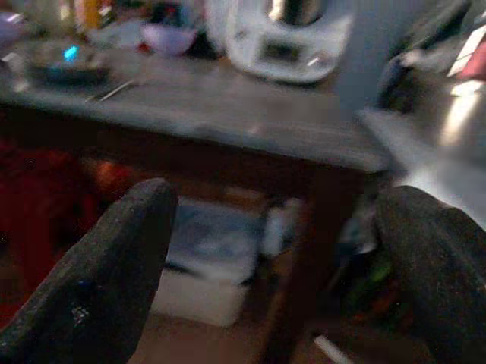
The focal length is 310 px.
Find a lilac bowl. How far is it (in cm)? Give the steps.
Location: (169, 41)
Opposite edges: (143, 37), (191, 43)
Size in pixels = sqrt((191 - 143)^2 + (43 - 37)^2) = 48 px
Real size ≈ 13.0 cm
Distance = focal length * real size / size in pixels = 310 * 13.0 / 48 = 84.0 cm
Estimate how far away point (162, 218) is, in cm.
8.8
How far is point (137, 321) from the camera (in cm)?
7.2
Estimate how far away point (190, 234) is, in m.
0.929
